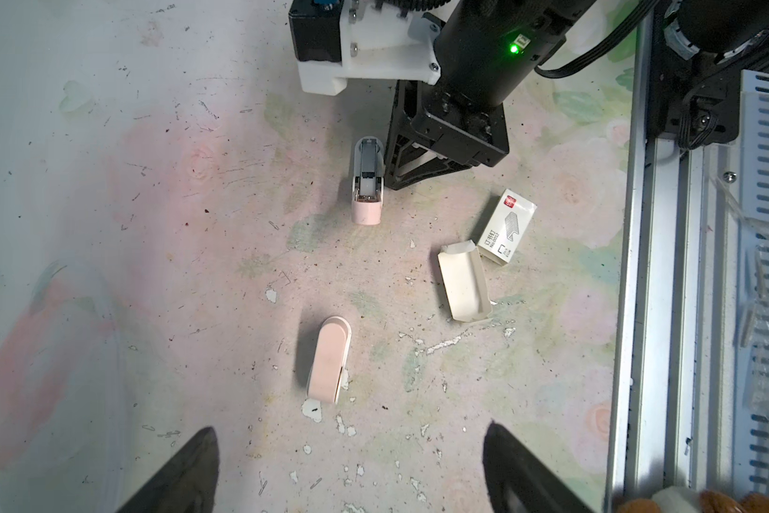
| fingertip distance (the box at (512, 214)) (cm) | 24.4 |
